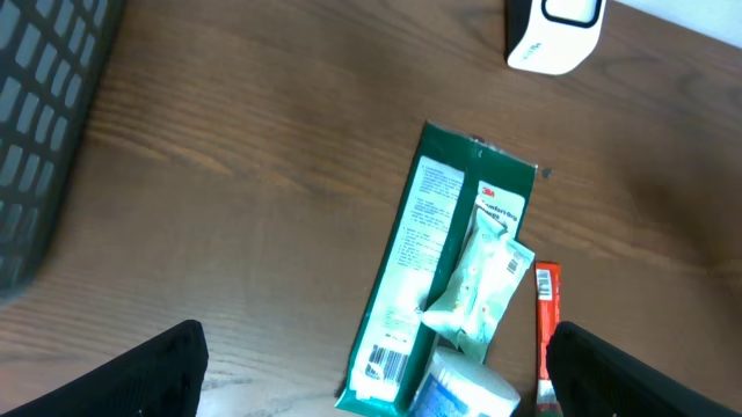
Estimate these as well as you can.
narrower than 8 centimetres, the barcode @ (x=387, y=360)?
yep

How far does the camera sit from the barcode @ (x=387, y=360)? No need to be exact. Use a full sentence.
Seen from the camera, the barcode @ (x=387, y=360) lies at a depth of 36 centimetres.

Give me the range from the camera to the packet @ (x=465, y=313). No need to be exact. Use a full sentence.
The range from the camera to the packet @ (x=465, y=313) is 35 centimetres.

